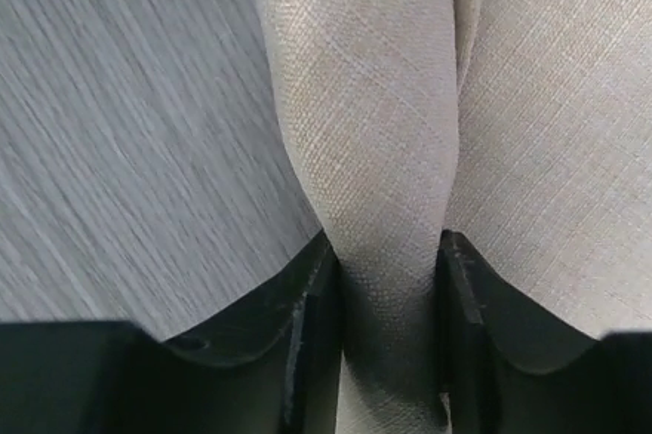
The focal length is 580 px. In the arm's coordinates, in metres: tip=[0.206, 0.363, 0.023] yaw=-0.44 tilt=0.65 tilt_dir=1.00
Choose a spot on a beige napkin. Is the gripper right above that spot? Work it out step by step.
Beige napkin: at (642, 28)
Where the gripper would land: (394, 247)
Gap right in the image ≈ 0.063 m
Gap up in the image ≈ 0.055 m
Image right, in the arm's axes = (cos(yaw), sin(yaw)) = (cos(-0.44), sin(-0.44)) = (0.905, -0.426)
Image up, in the arm's axes = (-sin(yaw), cos(yaw)) = (0.426, 0.905)
Move = gap right × image right + gap up × image up = 0.063 × (0.905, -0.426) + 0.055 × (0.426, 0.905) = (0.080, 0.023) m
Target = tip + move = (0.206, 0.363) + (0.080, 0.023) = (0.286, 0.386) m
Distance to move = √(0.080² + 0.023²) = 0.083 m
Lined up (within 0.02 m)? 0.083 ≥ 0.02, so no
